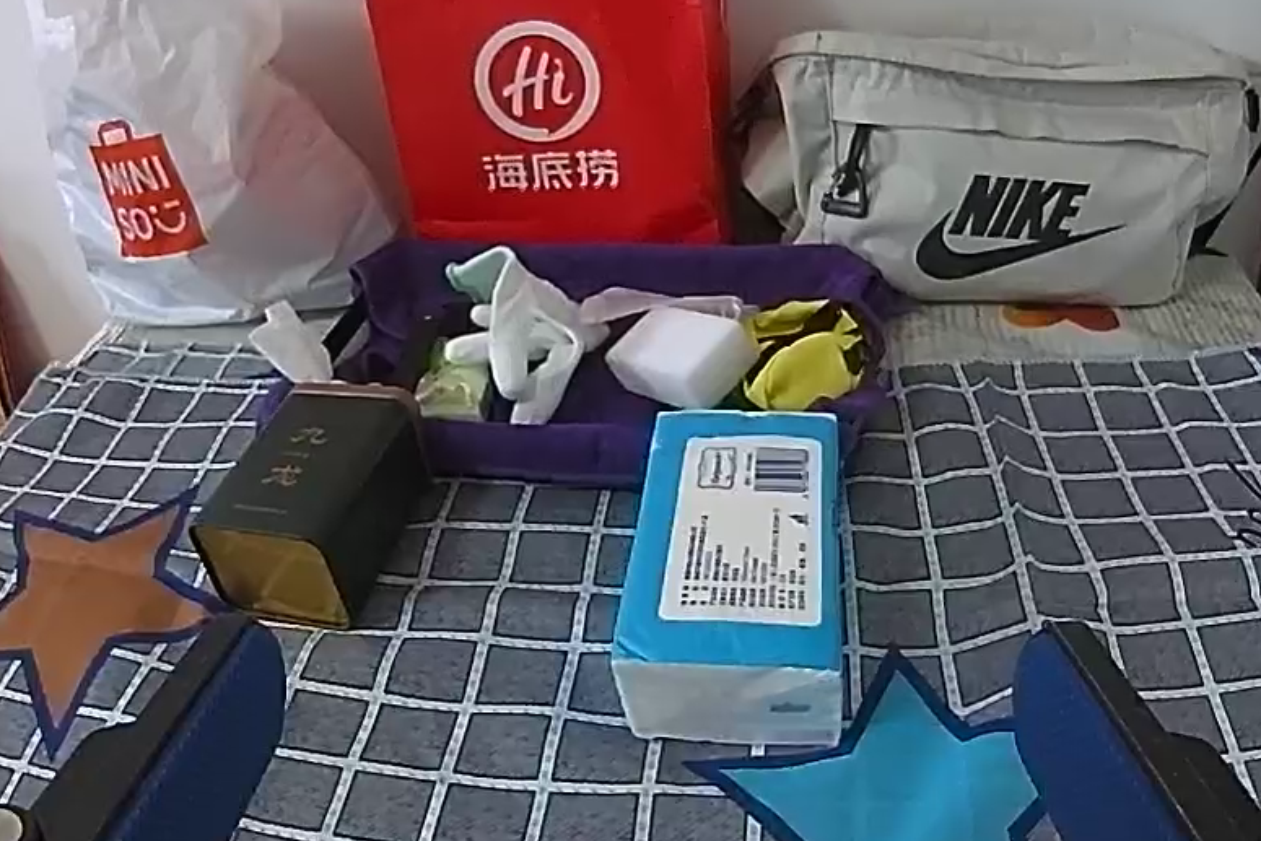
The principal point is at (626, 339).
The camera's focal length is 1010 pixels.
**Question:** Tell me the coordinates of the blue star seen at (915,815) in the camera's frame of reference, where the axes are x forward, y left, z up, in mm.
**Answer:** (355, -104, -180)

